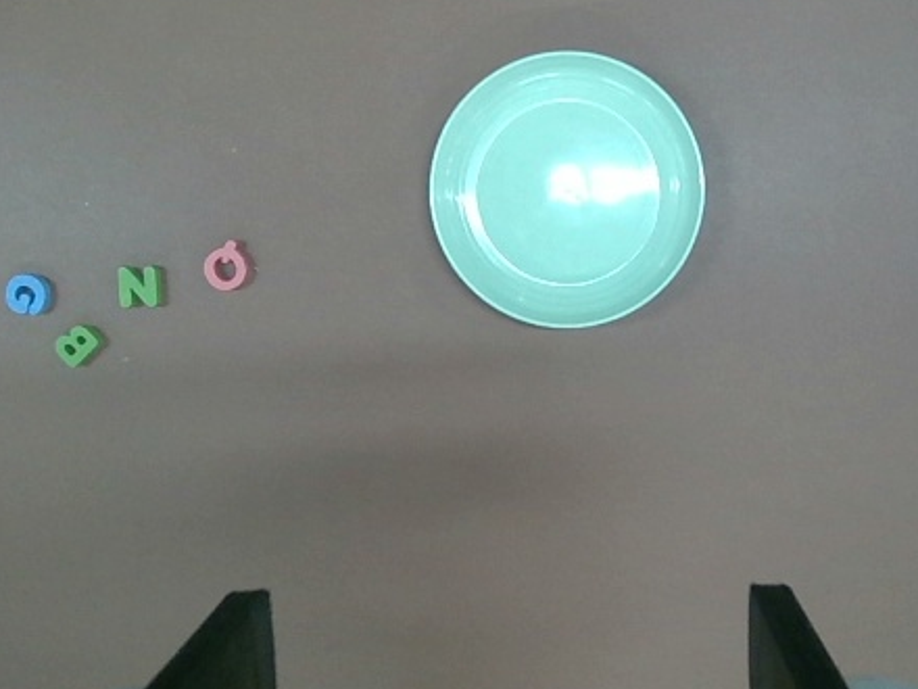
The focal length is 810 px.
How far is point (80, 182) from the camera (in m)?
0.62
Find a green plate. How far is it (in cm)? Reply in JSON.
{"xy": [566, 172], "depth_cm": 60.0}
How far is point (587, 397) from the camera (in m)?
0.61
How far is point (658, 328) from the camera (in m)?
0.61
